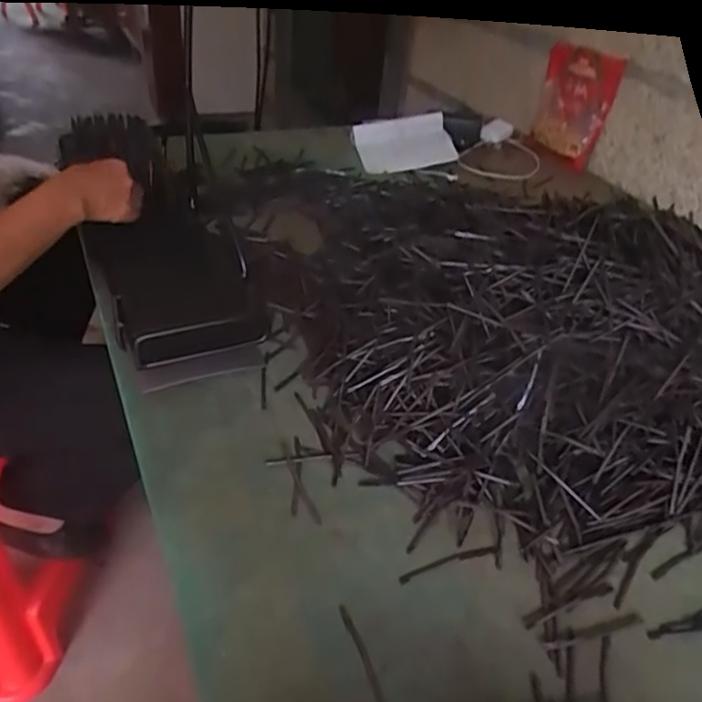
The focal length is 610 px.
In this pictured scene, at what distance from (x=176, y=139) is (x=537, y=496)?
3.248 feet

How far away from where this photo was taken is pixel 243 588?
52.0cm

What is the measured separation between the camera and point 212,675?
1.508 ft

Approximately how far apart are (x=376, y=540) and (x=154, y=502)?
0.217 meters

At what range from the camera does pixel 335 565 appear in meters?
0.548

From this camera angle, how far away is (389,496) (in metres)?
0.608

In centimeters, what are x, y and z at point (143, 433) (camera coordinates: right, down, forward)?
(-22.4, 8.9, 66.2)

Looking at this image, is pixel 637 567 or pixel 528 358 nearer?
pixel 637 567

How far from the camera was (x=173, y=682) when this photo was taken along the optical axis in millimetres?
1017

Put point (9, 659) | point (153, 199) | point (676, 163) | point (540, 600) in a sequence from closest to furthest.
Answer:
point (540, 600) → point (153, 199) → point (9, 659) → point (676, 163)

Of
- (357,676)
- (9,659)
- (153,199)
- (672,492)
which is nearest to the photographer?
(357,676)

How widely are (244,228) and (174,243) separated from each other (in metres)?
0.127

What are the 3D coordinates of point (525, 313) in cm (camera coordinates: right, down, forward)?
(17.9, -3.9, 63.1)

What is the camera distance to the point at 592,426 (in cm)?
60.7

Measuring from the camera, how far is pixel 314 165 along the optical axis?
3.637ft

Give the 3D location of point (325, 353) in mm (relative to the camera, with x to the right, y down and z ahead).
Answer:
(-30, 3, 722)

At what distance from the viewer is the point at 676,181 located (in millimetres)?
1145

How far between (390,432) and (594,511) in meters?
0.213

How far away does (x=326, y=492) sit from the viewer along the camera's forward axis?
2.003 ft

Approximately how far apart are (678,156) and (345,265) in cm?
67.8

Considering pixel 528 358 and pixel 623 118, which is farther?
pixel 623 118

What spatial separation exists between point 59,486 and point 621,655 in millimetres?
818
